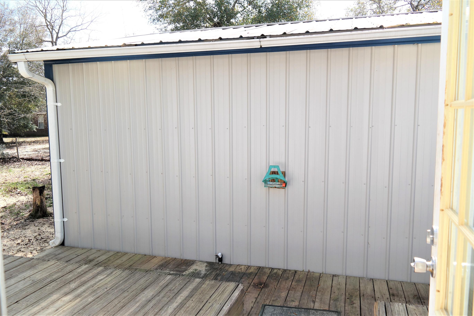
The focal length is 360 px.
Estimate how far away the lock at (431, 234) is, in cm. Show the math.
Edge pixels: (432, 226), (432, 245)
Actual span ≈ 6.1 cm
Span in the image = 245 − 226 = 19 px
Distance from the camera = focal length × actual span ÷ span in the image = 360 × 6.1 ÷ 19 = 115.6 cm
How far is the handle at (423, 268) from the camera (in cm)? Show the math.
Edge pixels: (410, 264), (436, 264)
Actual span ≈ 8.1 cm
Span in the image = 436 − 410 = 26 px
Distance from the camera = focal length × actual span ÷ span in the image = 360 × 8.1 ÷ 26 = 112.2 cm
